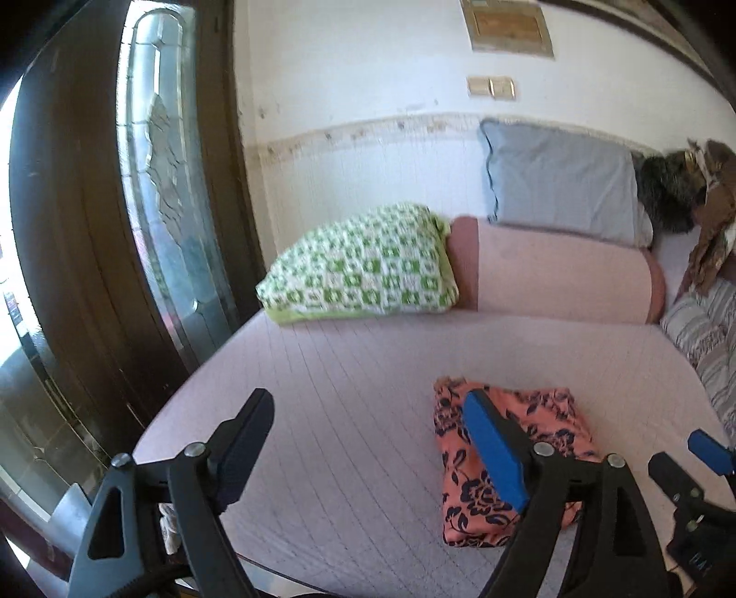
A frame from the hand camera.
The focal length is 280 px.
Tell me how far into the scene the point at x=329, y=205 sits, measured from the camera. Its depth is about 116.9 centimetres.
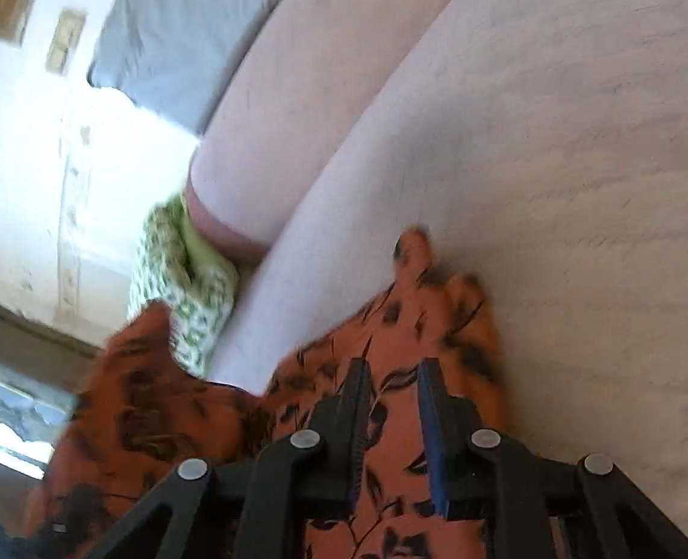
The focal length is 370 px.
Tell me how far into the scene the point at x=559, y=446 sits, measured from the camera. Its depth is about 14.2 centimetres.
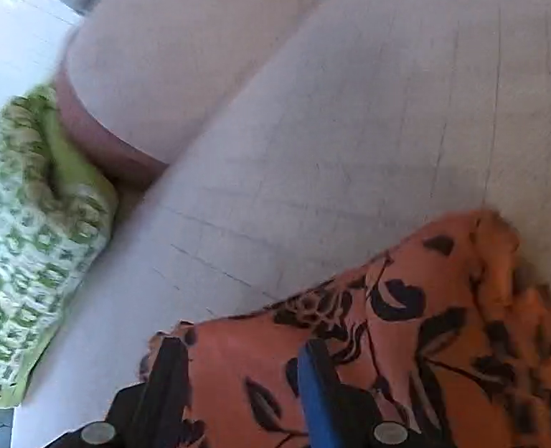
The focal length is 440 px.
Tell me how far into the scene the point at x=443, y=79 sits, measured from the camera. Its depth is about 26.1 centimetres.
